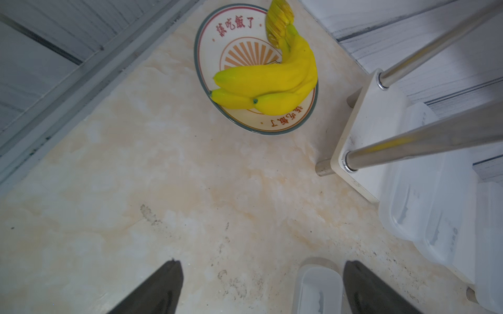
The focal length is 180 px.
Estimate how far the round printed plate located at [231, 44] sits to the left or right of the gripper tips. A rough figure will do.
About 4 centimetres left.
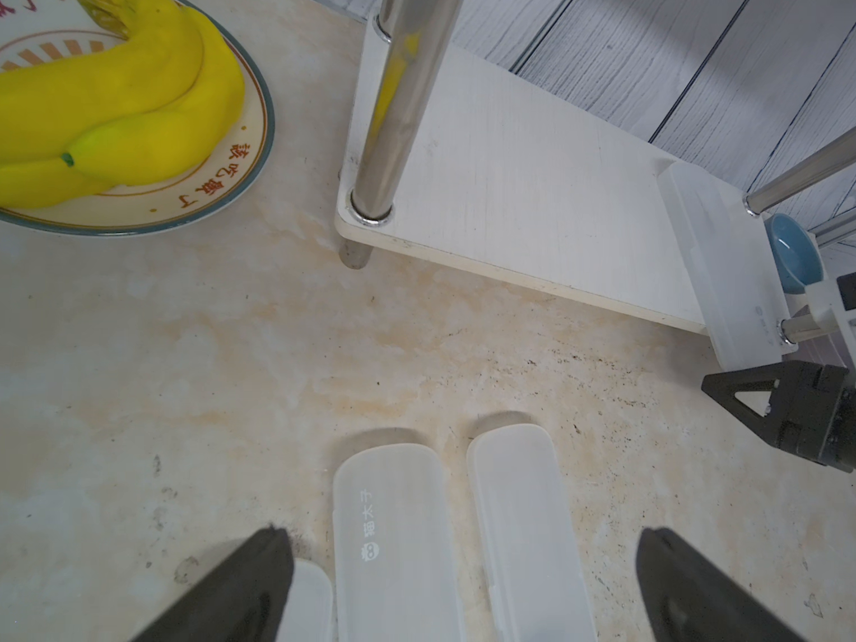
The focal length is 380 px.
Estimate how far the round printed plate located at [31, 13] sits to the left or right of the gripper tips. A rough figure will do.
About 27 centimetres left.
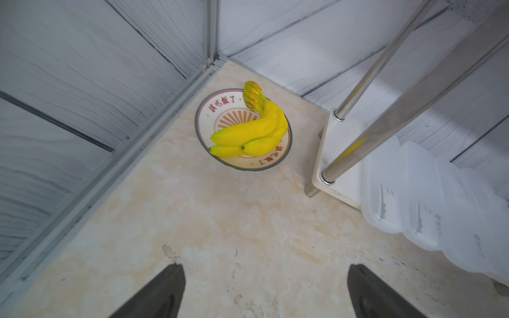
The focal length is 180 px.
Estimate how far the round printed plate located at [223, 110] sits to the left or right of the gripper tips. A rough figure will do.
About 8 centimetres left.
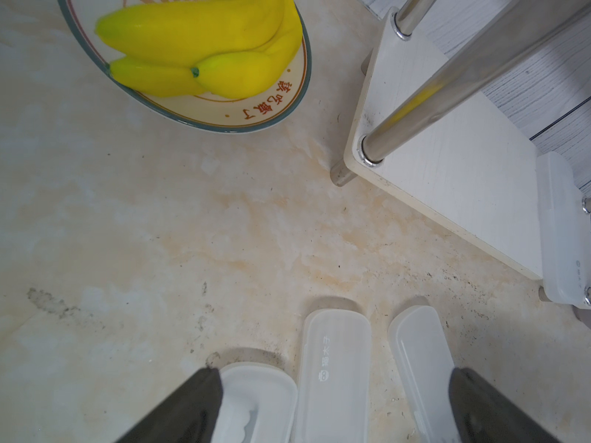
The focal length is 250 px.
Estimate how far the round printed plate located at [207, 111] sits to the left or right of the gripper tips. A rough figure will do.
About 11 centimetres left.
